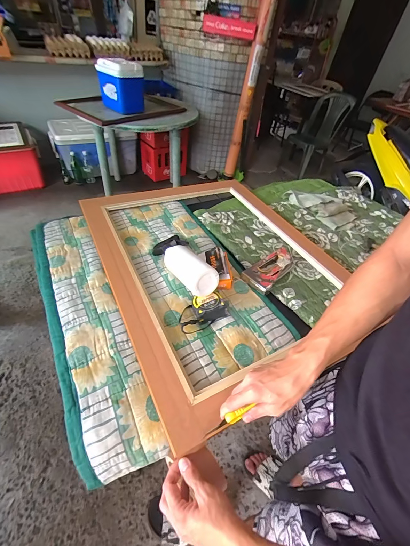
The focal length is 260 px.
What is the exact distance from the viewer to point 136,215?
0.81 metres

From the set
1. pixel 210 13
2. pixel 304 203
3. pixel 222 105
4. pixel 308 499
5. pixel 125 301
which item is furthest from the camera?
pixel 222 105

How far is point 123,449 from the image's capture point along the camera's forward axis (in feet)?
1.29

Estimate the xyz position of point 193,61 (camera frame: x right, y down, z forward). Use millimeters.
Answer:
(-103, -1877, 2273)

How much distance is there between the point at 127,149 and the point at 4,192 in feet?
3.79

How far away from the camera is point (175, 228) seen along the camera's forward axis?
0.79 m

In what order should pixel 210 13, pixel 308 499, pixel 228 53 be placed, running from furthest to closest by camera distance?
pixel 228 53 → pixel 210 13 → pixel 308 499

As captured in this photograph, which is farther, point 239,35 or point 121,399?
point 239,35

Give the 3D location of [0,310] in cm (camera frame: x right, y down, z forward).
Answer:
(-113.4, 20.7, 141.9)

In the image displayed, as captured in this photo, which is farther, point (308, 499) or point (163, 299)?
point (163, 299)

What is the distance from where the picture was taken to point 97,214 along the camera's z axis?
2.522 feet

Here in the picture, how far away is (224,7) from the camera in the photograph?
6.061 feet

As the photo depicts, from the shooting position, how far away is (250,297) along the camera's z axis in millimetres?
607

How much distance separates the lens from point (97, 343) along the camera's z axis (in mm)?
491

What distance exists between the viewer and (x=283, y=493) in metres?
0.45

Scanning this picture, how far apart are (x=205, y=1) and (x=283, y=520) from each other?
2865mm

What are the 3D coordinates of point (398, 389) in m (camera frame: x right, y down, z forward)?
(0.182, 0.110, 0.241)

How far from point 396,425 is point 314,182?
3.702 feet

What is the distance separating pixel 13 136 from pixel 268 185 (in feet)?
7.66

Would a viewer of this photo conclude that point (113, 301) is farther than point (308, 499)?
Yes

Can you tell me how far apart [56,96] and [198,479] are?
2885 mm

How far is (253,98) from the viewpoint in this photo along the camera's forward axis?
228.7cm

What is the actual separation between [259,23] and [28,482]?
295.1 centimetres
